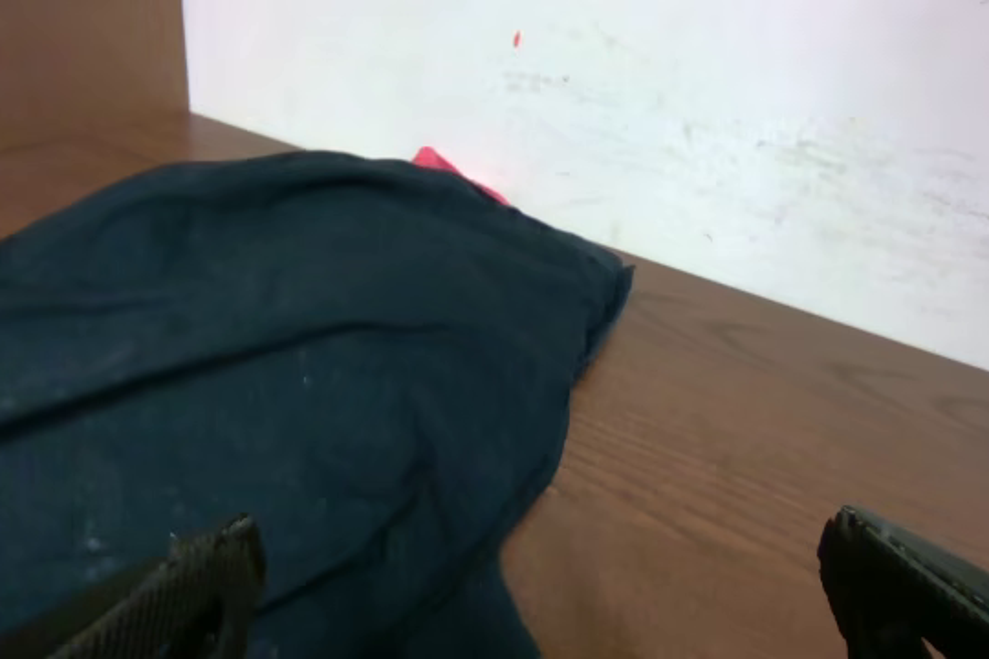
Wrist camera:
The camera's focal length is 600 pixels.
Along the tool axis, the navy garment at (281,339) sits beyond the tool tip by 16 centimetres.
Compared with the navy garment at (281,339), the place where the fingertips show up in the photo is lower.
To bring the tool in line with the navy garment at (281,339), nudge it left.
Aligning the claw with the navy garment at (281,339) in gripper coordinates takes 11 centimetres left and 4 centimetres down.
